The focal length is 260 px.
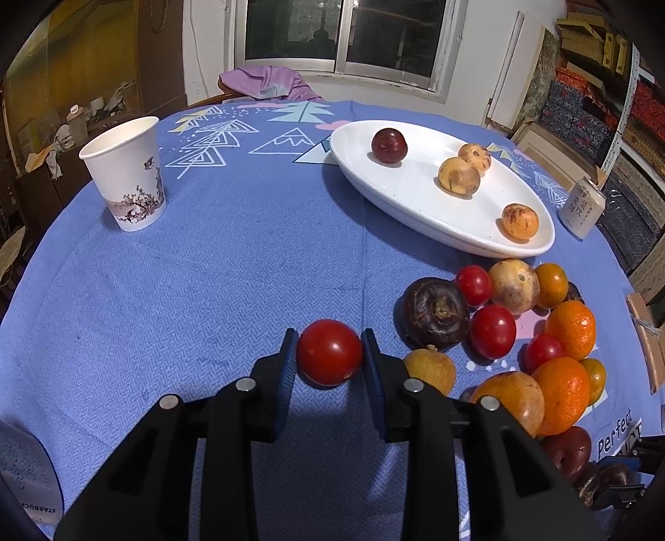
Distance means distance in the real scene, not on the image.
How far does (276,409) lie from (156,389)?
85mm

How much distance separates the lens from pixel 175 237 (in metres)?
0.172

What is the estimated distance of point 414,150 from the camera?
294mm

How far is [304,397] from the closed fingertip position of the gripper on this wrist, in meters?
0.032

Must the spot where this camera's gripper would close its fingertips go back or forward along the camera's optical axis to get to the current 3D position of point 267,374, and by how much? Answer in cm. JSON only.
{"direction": "back", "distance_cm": 4.8}

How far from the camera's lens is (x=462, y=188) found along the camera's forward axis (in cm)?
22.2

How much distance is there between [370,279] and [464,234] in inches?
2.68

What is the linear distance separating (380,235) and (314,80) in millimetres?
1284

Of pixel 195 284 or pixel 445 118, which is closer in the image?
pixel 195 284

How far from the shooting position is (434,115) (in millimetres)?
490

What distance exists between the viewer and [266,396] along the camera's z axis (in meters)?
0.072

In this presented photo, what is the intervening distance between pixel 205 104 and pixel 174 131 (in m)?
0.682

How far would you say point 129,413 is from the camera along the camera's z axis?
8.8 centimetres

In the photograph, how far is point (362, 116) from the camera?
0.383m

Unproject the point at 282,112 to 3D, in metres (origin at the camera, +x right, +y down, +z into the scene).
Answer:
(-0.079, -0.278, 0.372)

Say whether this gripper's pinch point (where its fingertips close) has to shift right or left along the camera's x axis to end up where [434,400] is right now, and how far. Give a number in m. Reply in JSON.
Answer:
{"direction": "right", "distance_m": 0.033}

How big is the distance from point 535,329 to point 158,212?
1.079 ft

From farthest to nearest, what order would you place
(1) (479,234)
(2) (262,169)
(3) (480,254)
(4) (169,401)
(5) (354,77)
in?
1. (5) (354,77)
2. (2) (262,169)
3. (1) (479,234)
4. (3) (480,254)
5. (4) (169,401)

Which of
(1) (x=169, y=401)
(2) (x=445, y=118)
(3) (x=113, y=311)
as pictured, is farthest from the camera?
(2) (x=445, y=118)

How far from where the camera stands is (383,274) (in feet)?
0.547

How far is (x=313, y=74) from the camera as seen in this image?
101.5 centimetres

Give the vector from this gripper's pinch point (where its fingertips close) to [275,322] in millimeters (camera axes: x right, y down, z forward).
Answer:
(-29, -8, 7)

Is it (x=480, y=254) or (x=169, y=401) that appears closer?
(x=169, y=401)

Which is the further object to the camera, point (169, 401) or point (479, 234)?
point (479, 234)

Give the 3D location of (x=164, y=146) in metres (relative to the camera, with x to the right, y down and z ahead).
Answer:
(-0.243, -0.190, 0.287)

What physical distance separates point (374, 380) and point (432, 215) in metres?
0.170

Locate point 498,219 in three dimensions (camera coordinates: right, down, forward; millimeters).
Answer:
(178, -57, 219)
